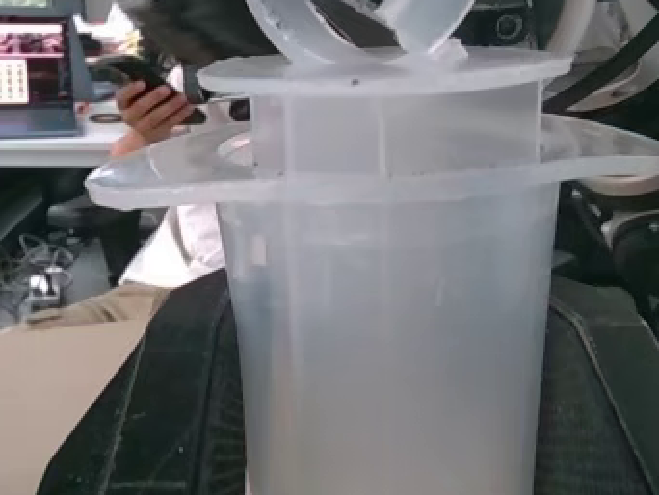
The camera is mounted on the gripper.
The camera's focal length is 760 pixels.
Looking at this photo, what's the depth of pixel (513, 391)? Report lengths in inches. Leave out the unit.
3.3
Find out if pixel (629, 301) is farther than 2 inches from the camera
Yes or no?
yes
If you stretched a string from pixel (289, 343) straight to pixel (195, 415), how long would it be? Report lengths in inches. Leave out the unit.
0.6
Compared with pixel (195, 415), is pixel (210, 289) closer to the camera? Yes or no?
no
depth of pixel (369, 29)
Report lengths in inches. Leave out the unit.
3.0
